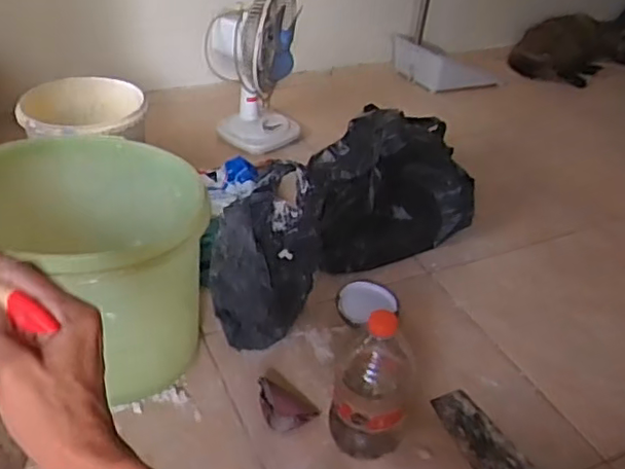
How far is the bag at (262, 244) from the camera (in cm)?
96.0
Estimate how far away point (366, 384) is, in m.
0.725
